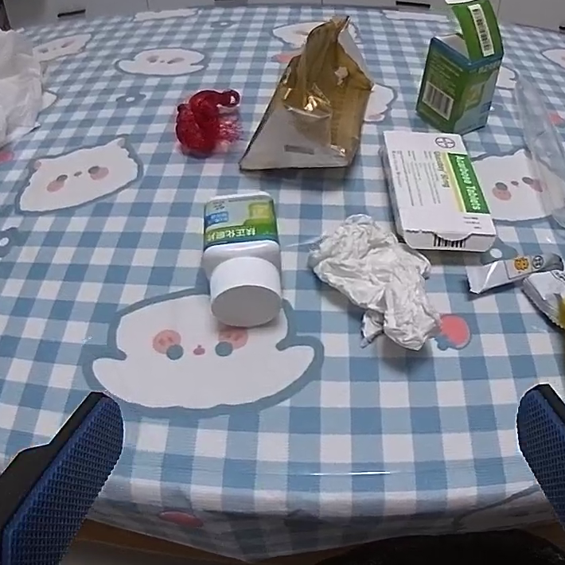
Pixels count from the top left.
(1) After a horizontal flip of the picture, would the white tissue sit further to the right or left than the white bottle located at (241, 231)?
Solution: Left
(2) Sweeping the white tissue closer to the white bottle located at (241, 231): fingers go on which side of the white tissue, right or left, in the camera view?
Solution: Right
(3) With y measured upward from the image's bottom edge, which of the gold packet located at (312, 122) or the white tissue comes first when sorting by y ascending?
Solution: The white tissue
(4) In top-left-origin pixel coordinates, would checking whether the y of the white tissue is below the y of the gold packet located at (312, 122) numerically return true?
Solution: No
